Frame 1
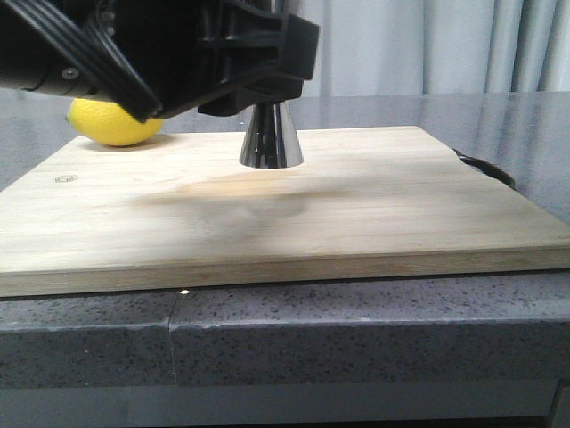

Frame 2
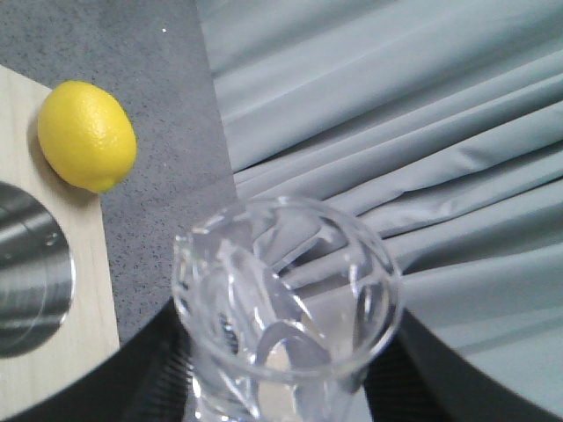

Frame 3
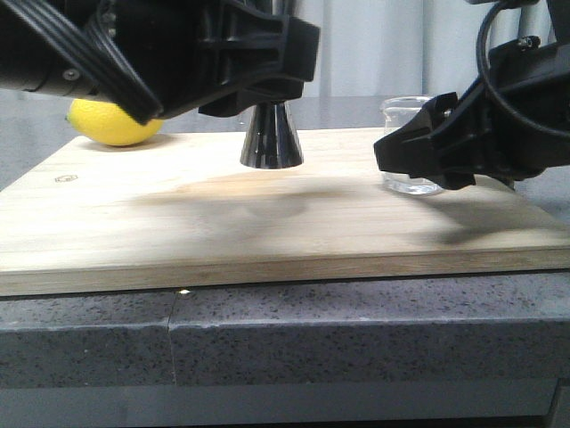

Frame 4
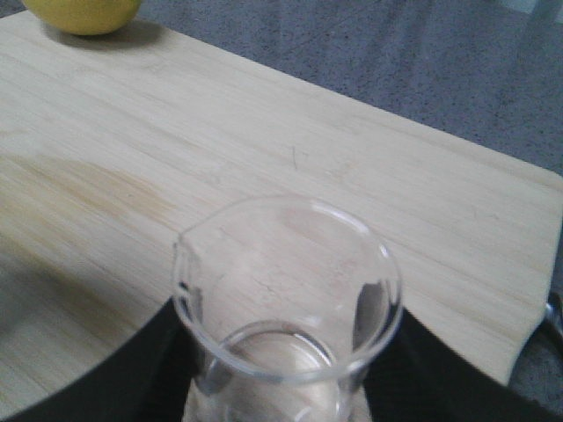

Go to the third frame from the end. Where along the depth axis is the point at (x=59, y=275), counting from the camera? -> Around 134 mm
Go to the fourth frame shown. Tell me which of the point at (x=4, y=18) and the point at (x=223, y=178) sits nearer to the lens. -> The point at (x=223, y=178)
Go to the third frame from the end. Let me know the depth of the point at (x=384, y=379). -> Around 95 mm
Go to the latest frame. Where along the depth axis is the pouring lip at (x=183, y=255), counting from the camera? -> Around 108 mm
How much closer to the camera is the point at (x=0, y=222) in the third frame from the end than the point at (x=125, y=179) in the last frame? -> 77 mm
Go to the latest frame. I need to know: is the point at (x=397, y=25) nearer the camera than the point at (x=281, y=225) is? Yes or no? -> No
